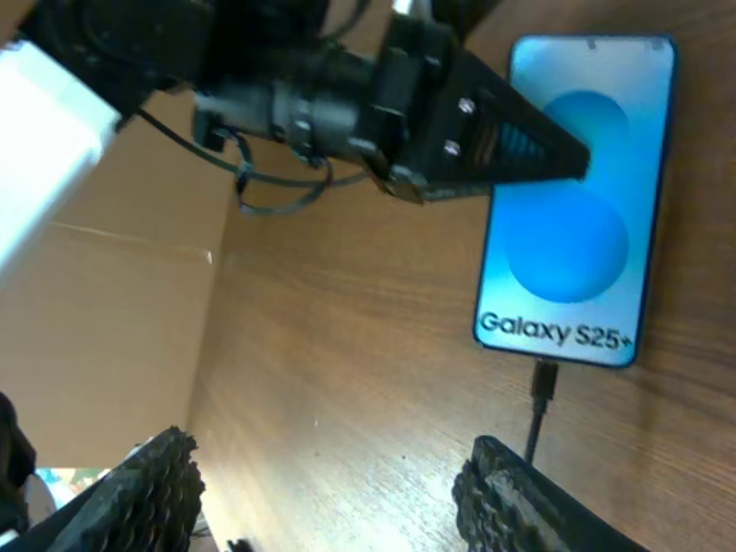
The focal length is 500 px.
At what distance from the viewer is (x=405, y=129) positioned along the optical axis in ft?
0.765

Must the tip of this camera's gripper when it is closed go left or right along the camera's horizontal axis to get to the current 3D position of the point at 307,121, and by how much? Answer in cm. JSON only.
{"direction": "left", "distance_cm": 2.3}

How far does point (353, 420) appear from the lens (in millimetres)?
439

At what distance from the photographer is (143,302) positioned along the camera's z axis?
0.844 m

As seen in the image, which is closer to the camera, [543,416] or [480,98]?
[480,98]

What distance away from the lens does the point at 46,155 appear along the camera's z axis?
8.35 inches

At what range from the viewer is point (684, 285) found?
234 mm

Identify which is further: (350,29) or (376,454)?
(350,29)

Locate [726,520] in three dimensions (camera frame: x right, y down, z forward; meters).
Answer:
(0.142, 0.097, 0.207)

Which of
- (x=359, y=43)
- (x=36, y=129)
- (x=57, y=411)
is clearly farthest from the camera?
(x=57, y=411)

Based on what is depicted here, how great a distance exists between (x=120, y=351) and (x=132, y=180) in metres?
0.297

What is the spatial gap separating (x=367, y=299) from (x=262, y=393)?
0.807 feet

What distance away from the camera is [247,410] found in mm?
648

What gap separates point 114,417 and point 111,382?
2.52 inches

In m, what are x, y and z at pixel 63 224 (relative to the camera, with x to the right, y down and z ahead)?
(-0.497, -0.084, 0.774)

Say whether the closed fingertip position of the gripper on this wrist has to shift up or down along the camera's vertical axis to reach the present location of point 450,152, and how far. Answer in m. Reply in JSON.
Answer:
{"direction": "up", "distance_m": 0.093}

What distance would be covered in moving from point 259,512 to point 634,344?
48.1 cm

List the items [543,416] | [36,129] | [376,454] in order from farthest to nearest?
[376,454], [543,416], [36,129]

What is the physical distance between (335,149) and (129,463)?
7.75 inches

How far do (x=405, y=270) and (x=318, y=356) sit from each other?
0.157m

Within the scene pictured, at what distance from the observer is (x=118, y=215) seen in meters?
0.813

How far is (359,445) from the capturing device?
1.398 feet

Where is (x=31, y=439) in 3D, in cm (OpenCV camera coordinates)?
(-55.8, 27.1, 78.2)

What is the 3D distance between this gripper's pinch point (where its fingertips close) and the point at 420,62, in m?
0.182

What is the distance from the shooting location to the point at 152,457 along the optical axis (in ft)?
0.253

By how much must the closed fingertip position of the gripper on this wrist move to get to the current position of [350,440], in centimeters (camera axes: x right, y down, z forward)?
(-0.9, 11.1, 34.4)

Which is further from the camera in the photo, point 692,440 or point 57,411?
point 57,411
